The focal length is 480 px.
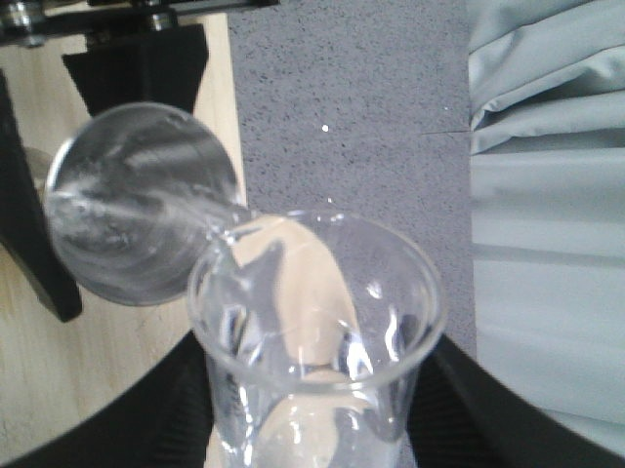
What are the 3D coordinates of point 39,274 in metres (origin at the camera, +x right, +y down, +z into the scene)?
(-0.069, 0.013, 0.121)

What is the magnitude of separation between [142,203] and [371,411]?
0.247 feet

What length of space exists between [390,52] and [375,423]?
14.79 inches

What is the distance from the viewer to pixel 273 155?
0.345m

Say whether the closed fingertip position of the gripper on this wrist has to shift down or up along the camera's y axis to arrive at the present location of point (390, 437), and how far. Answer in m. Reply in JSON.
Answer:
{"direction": "down", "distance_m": 0.023}

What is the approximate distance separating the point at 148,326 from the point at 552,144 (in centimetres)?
41.2

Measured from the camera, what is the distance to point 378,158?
429 mm

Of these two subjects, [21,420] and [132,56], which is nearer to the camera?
[132,56]

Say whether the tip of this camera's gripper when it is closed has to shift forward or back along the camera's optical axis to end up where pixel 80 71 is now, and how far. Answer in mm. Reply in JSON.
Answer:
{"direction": "forward", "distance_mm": 28}

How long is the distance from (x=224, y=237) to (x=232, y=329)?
0.077ft

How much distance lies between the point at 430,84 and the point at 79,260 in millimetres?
437

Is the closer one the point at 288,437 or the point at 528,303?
the point at 288,437

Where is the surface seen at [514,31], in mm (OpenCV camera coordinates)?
(205, -199, 500)

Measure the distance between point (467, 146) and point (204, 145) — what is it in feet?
1.535

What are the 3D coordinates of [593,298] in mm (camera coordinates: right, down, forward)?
(289, 78, 504)

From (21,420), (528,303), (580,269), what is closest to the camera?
(21,420)

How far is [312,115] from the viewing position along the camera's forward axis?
36.9cm

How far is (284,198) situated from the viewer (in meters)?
0.354

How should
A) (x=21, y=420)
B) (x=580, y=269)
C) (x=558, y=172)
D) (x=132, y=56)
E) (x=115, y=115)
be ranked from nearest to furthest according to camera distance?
(x=115, y=115)
(x=132, y=56)
(x=21, y=420)
(x=558, y=172)
(x=580, y=269)

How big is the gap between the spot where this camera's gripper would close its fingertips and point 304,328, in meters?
0.009

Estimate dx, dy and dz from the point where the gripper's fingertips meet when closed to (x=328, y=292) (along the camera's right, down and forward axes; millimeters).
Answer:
(2, -14, 5)

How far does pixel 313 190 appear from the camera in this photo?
1.228ft

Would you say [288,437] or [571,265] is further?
[571,265]

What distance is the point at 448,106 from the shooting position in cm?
50.4

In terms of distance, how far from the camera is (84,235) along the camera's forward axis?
103 mm

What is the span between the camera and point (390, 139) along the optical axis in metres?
0.440

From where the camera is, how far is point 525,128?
1.579 feet
